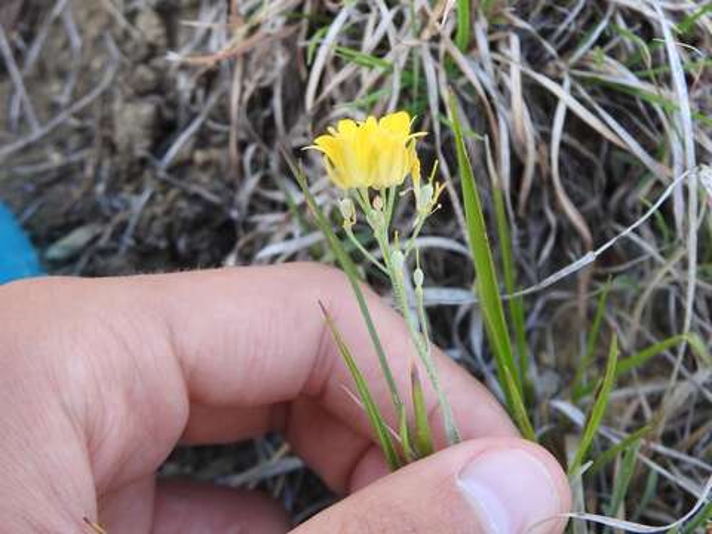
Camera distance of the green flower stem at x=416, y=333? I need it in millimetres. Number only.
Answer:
211
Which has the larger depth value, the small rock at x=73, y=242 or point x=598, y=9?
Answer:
small rock at x=73, y=242
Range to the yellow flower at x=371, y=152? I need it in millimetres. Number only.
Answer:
209
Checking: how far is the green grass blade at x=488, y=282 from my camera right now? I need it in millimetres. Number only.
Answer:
239
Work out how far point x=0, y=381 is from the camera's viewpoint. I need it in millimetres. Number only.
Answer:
239
